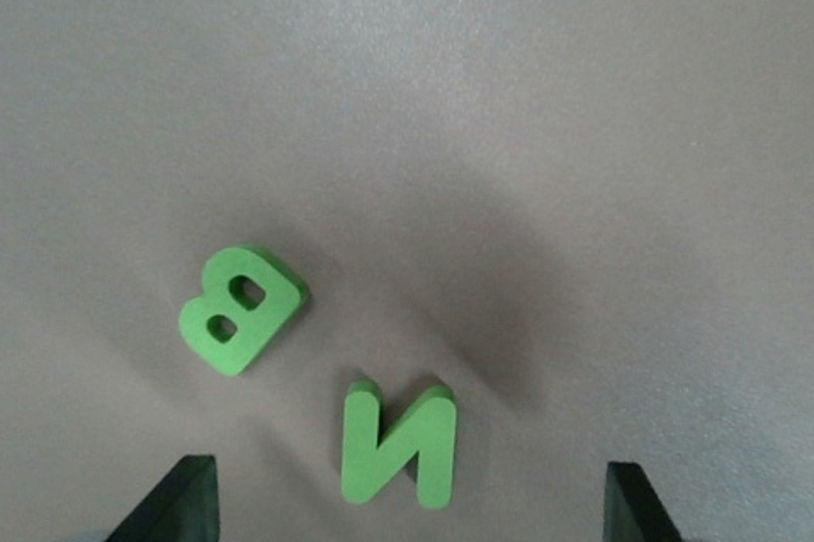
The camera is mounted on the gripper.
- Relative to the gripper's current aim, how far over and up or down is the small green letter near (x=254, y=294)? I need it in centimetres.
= left: 4.4, up: 4.7
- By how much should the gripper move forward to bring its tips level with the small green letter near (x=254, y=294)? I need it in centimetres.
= 1.9
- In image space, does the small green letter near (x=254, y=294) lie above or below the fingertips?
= above
